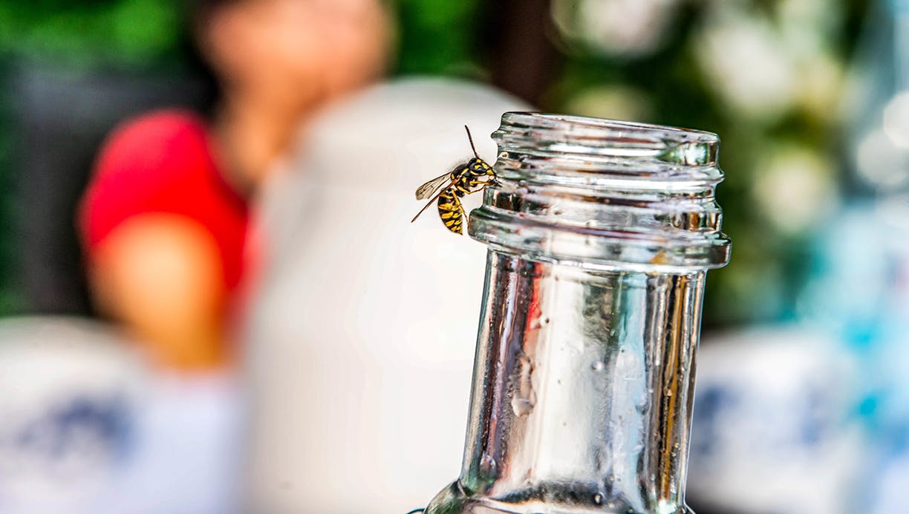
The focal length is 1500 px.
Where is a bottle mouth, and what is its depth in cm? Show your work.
Location: (604, 194)
Endpoints: (487, 187), (720, 209)
Size in the image = sqrt((720 - 487)^2 + (209 - 187)^2) = 234 px
Actual size: about 2.7 cm
Distance from the camera = focal length * actual size / size in the image = 1500 * 2.7 / 234 = 17.3 cm
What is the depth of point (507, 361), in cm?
17.8
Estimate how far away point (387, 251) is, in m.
0.24
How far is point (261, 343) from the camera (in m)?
0.25
